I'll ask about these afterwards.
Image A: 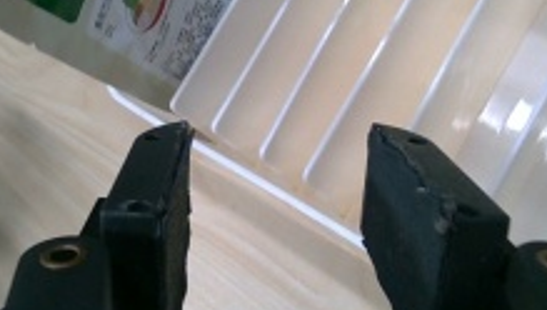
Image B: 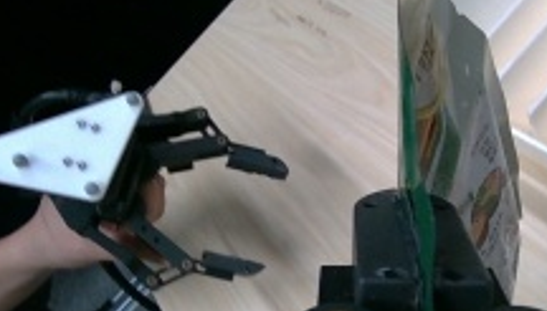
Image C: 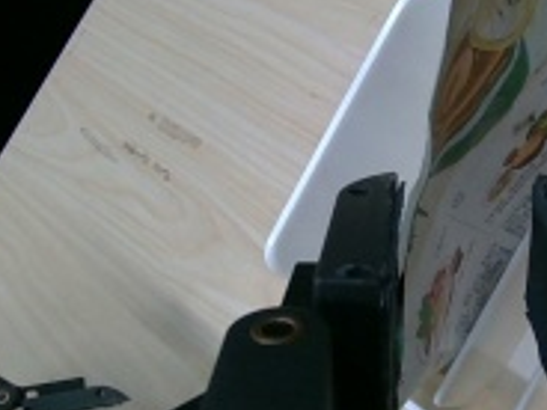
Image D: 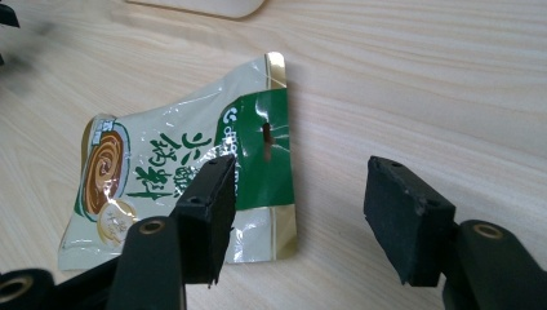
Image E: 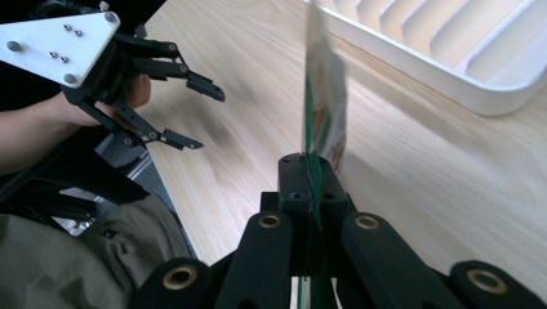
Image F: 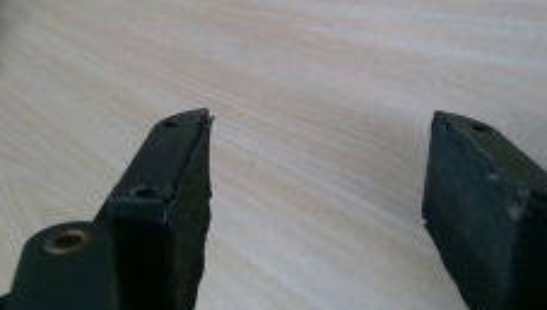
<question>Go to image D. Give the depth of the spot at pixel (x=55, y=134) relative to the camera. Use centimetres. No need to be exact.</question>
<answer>27 cm or so.</answer>
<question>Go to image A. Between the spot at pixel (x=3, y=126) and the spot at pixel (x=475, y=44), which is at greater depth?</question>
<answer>It would be the spot at pixel (x=3, y=126).</answer>
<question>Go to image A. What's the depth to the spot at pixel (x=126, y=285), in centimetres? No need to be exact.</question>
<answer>It's about 7 cm away.</answer>
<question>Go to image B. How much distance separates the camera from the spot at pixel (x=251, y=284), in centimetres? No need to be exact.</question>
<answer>The camera is 41 cm from the spot at pixel (x=251, y=284).</answer>
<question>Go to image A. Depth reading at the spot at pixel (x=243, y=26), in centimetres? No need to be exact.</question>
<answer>Roughly 23 cm from the viewpoint.</answer>
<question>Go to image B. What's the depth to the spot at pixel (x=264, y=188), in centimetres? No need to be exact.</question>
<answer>It's about 45 cm away.</answer>
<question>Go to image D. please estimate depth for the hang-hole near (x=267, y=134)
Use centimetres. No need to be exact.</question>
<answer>That's 17 cm.</answer>
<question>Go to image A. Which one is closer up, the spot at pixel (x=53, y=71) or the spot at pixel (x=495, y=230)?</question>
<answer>It looks like the spot at pixel (x=495, y=230) is nearer.</answer>
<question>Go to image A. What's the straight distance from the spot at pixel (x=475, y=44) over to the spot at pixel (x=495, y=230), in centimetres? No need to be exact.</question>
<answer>About 14 cm, straight-line.</answer>
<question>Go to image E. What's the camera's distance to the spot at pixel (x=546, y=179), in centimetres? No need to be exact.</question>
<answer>It's roughly 18 cm from the lens.</answer>
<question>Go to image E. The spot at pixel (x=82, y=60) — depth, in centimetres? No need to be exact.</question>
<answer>The camera is 21 cm from the spot at pixel (x=82, y=60).</answer>
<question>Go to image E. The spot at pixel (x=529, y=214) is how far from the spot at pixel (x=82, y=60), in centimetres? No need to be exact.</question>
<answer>Around 33 cm.</answer>
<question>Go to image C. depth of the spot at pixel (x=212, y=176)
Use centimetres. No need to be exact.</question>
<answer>Its depth is about 38 cm.</answer>
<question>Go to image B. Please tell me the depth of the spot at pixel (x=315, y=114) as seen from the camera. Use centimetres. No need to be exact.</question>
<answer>46 cm or so.</answer>
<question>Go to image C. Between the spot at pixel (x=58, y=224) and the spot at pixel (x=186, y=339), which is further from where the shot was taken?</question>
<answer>The spot at pixel (x=58, y=224), it's more distant.</answer>
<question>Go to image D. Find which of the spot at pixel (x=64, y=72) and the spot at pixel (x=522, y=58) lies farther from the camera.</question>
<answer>The more distant is the spot at pixel (x=64, y=72).</answer>
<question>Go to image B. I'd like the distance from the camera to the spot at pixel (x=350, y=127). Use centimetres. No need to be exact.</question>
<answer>Around 43 cm.</answer>
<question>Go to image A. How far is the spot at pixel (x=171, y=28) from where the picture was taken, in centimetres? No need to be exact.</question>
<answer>It's 21 cm away.</answer>
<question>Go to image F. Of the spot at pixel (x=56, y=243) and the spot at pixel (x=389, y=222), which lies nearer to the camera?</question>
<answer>The spot at pixel (x=56, y=243) is closer to the camera.</answer>
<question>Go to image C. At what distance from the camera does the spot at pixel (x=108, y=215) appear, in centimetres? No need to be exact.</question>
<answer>I'd estimate 42 cm.</answer>
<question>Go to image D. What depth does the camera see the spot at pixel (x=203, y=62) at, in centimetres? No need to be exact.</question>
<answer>The depth is 23 cm.</answer>
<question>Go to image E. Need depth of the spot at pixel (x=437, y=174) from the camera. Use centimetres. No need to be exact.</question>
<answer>Estimated at 21 cm.</answer>
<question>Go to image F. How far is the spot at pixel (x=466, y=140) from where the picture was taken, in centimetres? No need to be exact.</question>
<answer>Around 9 cm.</answer>
